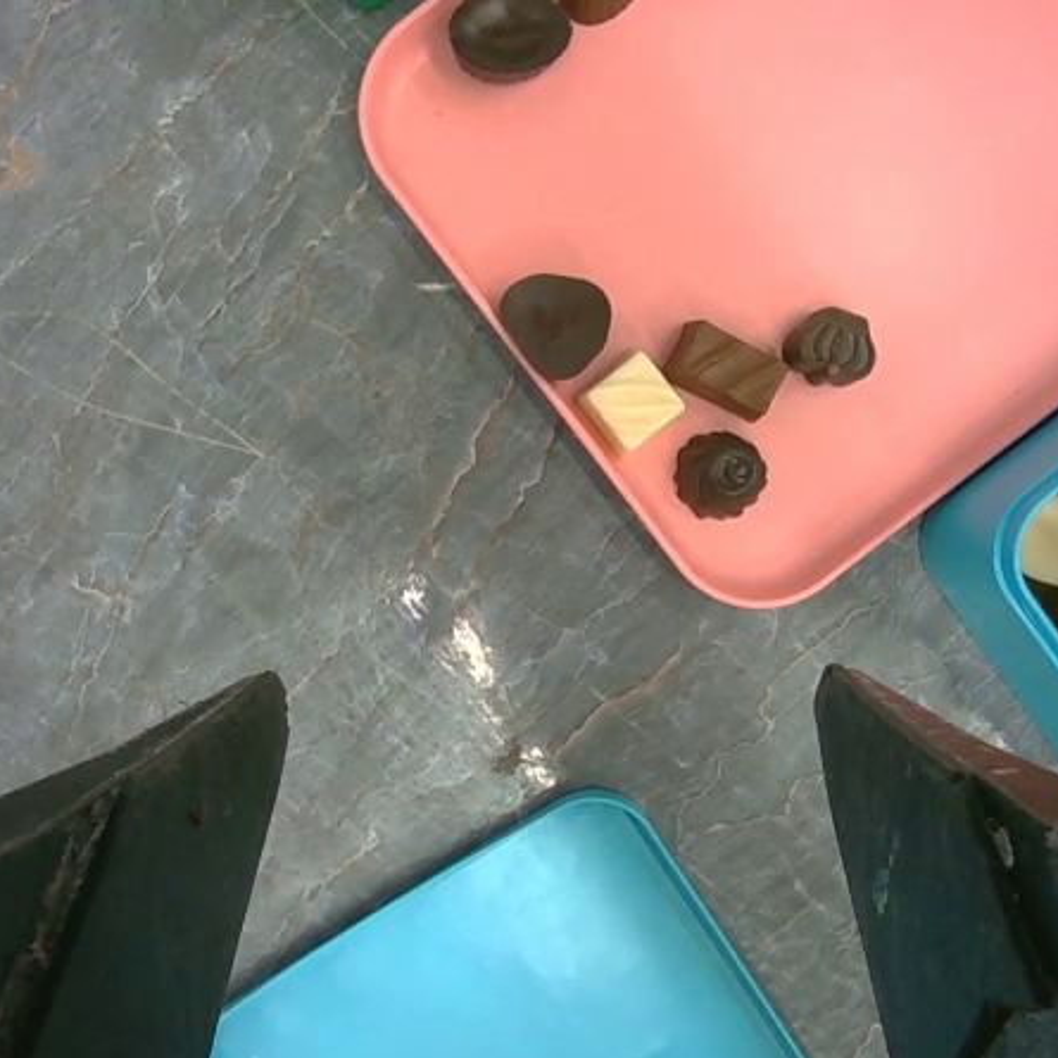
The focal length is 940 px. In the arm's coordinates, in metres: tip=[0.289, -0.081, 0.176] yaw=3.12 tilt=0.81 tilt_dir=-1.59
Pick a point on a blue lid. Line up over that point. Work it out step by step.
Blue lid: pixel (555, 992)
Where the gripper would land: (558, 596)
Offset right in the picture: about -0.003 m
Offset up in the picture: about -0.140 m
Picture right, in the arm's axes = (cos(yaw), sin(yaw)) = (cos(3.12), sin(3.12)) = (-1.000, 0.022)
Picture up, in the arm's axes = (-sin(yaw), cos(yaw)) = (-0.022, -1.000)
Move = offset right * picture right + offset up * picture up = -0.003 * (-1.000, 0.022) + (-0.140) * (-0.022, -1.000) = (0.006, 0.140) m
Goal = tip + move = (0.289, -0.081) + (0.006, 0.140) = (0.295, 0.059) m
Length of the move = sqrt(0.006^2 + 0.140^2) = 0.140 m
Lined up before moving (within 0.02 m)? 0.140 >= 0.02, so no
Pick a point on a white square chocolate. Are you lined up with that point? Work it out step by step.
White square chocolate: pixel (633, 402)
Where the gripper would land: (558, 596)
Offset right in the picture: about 0.024 m
Offset up in the picture: about 0.062 m
Picture right, in the arm's axes = (cos(yaw), sin(yaw)) = (cos(3.12), sin(3.12)) = (-1.000, 0.022)
Picture up, in the arm's axes = (-sin(yaw), cos(yaw)) = (-0.022, -1.000)
Move = offset right * picture right + offset up * picture up = 0.024 * (-1.000, 0.022) + 0.062 * (-0.022, -1.000) = (-0.025, -0.061) m
Goal = tip + move = (0.289, -0.081) + (-0.025, -0.061) = (0.264, -0.142) m
Length of the move = sqrt((-0.025)^2 + (-0.061)^2) = 0.066 m
Lined up (within 0.02 m)? 0.066 >= 0.02, so no
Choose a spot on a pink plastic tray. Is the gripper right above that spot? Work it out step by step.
Pink plastic tray: pixel (745, 165)
Where the gripper would land: (558, 596)
Offset right in the picture: about 0.062 m
Offset up in the picture: about 0.139 m
Picture right, in the arm's axes = (cos(yaw), sin(yaw)) = (cos(3.12), sin(3.12)) = (-1.000, 0.022)
Picture up, in the arm's axes = (-sin(yaw), cos(yaw)) = (-0.022, -1.000)
Move = offset right * picture right + offset up * picture up = 0.062 * (-1.000, 0.022) + 0.139 * (-0.022, -1.000) = (-0.065, -0.138) m
Goal = tip + move = (0.289, -0.081) + (-0.065, -0.138) = (0.224, -0.219) m
Length of the move = sqrt((-0.065)^2 + (-0.138)^2) = 0.153 m
Lined up (within 0.02 m)? 0.153 >= 0.02, so no
